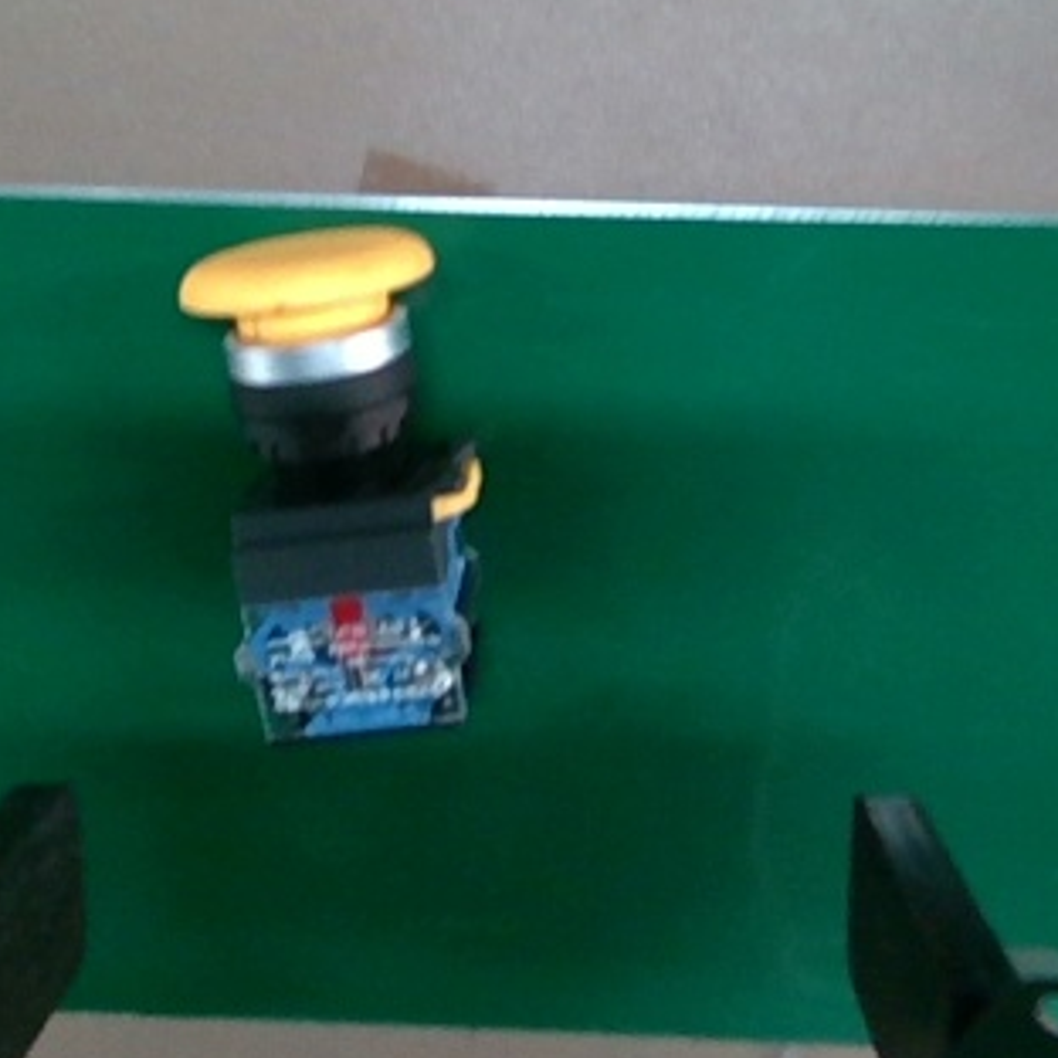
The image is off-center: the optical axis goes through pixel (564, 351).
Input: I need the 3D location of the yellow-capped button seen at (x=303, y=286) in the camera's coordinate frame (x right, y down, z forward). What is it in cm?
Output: (-3.9, -1.0, 19.5)
